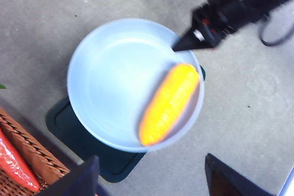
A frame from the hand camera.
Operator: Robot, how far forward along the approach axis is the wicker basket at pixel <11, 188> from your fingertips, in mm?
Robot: Approx. 185 mm.
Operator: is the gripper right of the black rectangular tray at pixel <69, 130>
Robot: Yes.
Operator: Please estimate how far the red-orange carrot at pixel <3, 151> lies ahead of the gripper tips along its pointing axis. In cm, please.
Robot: Approx. 18.0 cm.
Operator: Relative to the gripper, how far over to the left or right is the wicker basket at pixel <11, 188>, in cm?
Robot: Left 21.0 cm.
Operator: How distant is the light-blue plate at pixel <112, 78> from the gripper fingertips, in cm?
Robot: Approx. 29.5 cm.
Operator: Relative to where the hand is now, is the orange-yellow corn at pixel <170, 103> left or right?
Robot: Right.
